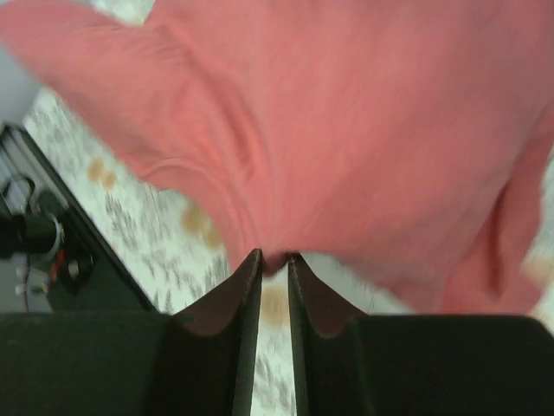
the spot at pixel (487, 247) camera depth - 26.4 centimeters
the spot at pixel (487, 247) to the spot at pixel (31, 245) dist - 54.5 centimeters
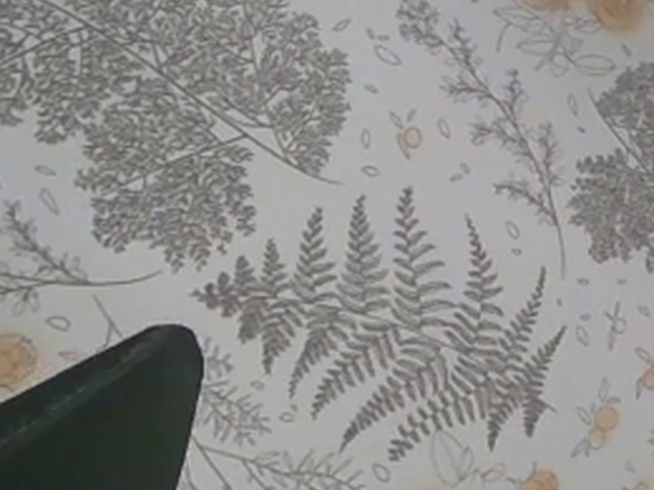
the spot at pixel (609, 41) camera depth - 40.5 centimeters
the spot at pixel (255, 315) to the spot at pixel (290, 405) dist - 3.7 centimeters
